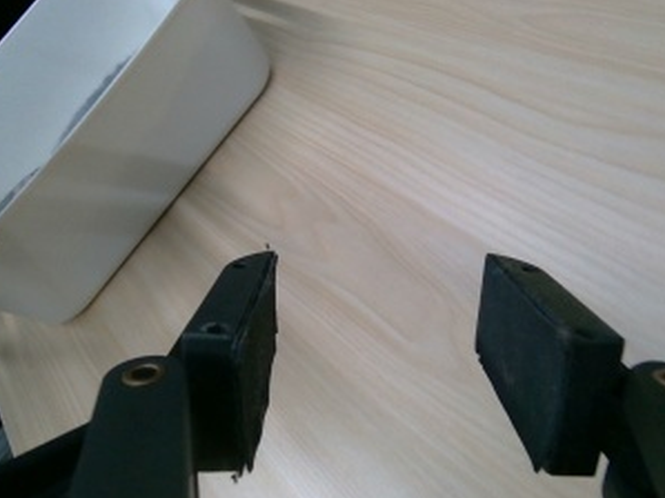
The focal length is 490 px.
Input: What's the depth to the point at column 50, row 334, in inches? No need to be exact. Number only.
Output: 14
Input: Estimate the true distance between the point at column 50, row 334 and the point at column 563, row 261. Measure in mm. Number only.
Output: 354
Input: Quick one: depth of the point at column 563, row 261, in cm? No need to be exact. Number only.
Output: 22
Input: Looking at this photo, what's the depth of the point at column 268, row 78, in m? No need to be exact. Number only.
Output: 0.36
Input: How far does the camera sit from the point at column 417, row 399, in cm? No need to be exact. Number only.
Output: 22
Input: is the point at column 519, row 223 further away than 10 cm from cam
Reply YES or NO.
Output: YES.
